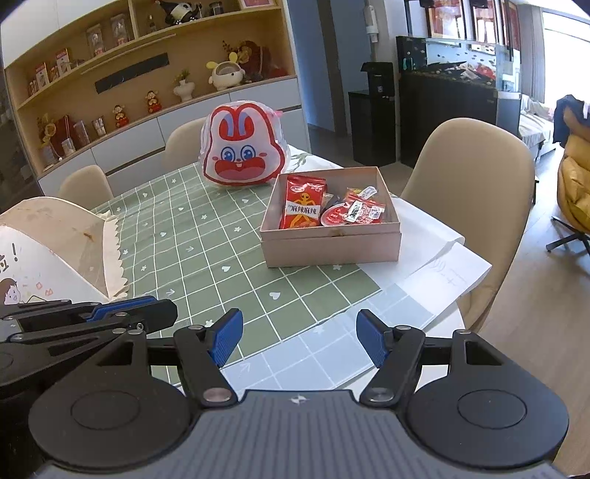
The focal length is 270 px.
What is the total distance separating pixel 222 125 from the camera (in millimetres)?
585

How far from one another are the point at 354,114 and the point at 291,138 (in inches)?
43.49

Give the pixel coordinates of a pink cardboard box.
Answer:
(332, 245)

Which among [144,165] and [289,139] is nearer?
[144,165]

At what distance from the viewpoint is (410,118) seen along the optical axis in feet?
7.082

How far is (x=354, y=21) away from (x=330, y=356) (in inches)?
131.87

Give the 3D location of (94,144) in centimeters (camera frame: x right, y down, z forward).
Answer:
(-114.8, -58.4, 114.9)

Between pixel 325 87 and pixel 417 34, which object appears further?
pixel 325 87

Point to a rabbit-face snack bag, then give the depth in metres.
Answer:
[243,151], 0.610 metres

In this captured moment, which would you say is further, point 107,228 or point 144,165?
point 144,165

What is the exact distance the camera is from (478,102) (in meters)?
1.447

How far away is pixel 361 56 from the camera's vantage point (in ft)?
8.079

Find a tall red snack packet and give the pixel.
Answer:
(303, 208)

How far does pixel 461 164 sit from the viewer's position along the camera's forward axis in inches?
25.60

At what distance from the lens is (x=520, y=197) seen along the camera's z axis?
0.496 m

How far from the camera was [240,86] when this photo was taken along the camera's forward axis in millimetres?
1370

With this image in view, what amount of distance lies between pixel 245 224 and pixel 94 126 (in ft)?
5.044

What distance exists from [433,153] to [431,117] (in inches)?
63.60

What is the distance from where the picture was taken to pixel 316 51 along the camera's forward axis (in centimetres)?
275.1

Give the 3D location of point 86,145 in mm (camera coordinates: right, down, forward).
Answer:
(-1308, -635, 1229)

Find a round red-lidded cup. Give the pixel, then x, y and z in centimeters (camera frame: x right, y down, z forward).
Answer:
(334, 214), at (5.7, -5.4, 43.7)
